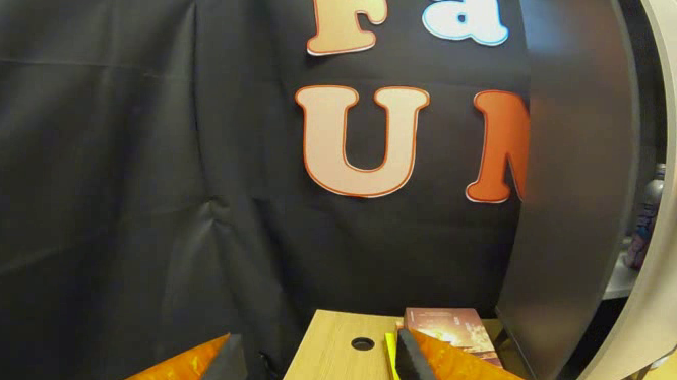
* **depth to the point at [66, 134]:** 47.2 centimeters
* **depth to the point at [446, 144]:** 80.5 centimeters
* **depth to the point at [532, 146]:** 60.0 centimeters
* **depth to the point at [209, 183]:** 86.3 centimeters
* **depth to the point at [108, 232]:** 58.0 centimeters
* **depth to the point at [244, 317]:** 93.8 centimeters
